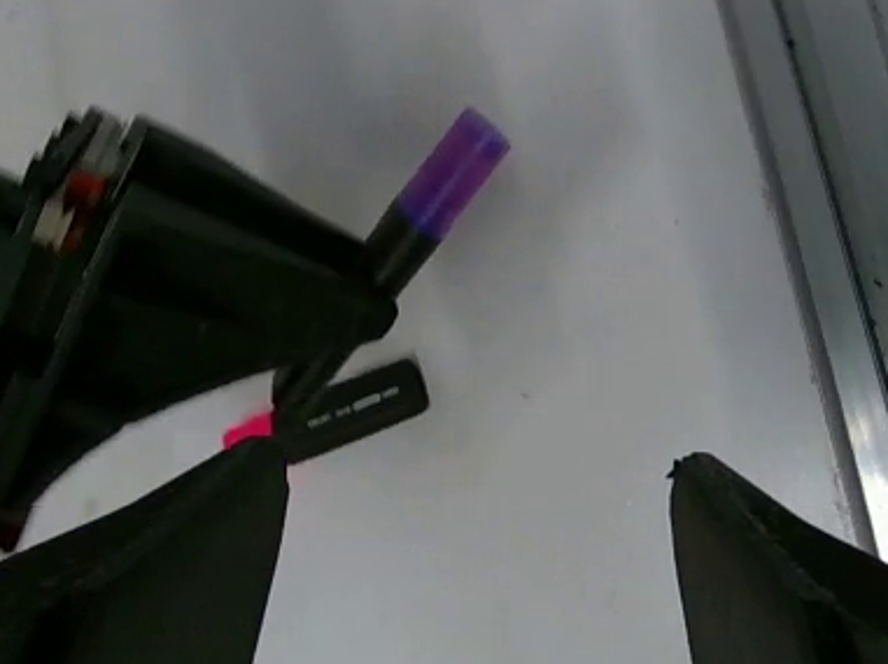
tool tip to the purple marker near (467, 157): 0.137 meters
